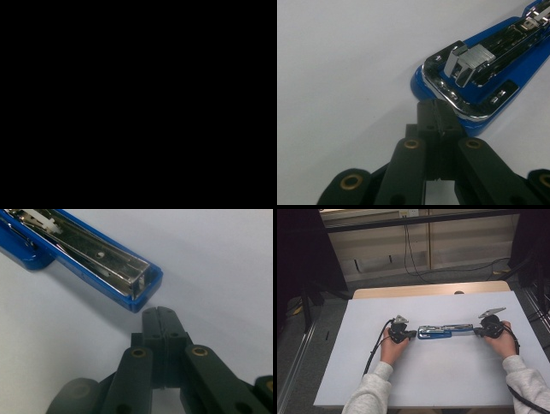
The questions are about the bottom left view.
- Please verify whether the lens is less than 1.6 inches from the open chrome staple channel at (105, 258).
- No.
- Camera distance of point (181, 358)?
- 3 inches.
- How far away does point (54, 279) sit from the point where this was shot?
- 5 inches.
